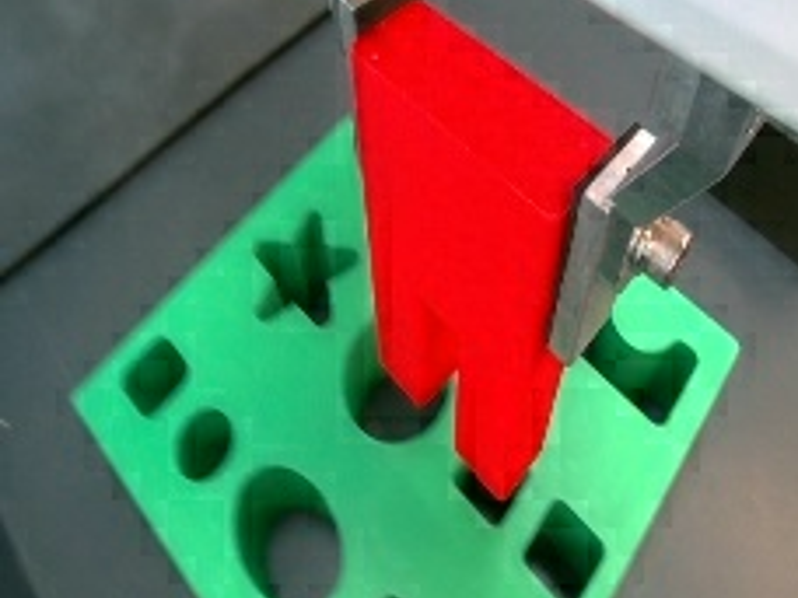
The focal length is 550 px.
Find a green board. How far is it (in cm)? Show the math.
Position in the image: (243, 403)
Edge pixels: (126, 342), (611, 593)
Size in the image = √((611 − 126)² + (593 − 342)²) = 546 px
Actual size ≈ 24.3 cm
Distance = focal length × actual size ÷ size in the image = 550 × 24.3 ÷ 546 = 24.5 cm
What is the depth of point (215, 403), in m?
0.258
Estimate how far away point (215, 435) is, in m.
0.272
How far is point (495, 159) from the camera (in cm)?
12.1
